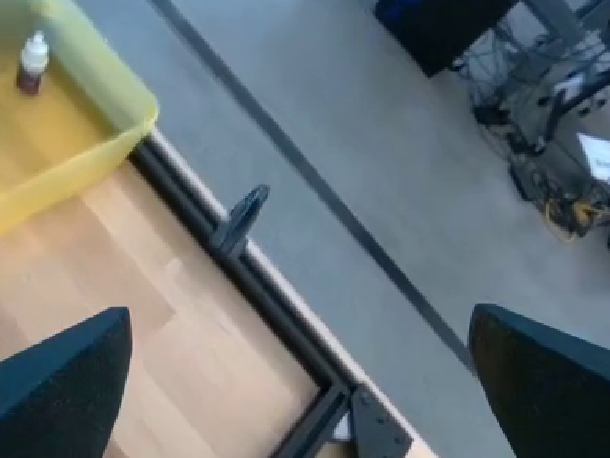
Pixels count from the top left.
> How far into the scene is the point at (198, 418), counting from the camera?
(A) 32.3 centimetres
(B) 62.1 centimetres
A
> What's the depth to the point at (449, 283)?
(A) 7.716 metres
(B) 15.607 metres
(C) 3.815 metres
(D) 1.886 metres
D
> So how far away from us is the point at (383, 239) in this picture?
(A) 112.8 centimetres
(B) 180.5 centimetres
B
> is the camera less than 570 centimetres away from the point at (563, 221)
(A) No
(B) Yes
B
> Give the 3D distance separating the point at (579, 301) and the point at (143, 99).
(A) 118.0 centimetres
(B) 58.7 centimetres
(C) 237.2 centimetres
C
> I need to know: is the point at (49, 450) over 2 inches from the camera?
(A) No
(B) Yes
B
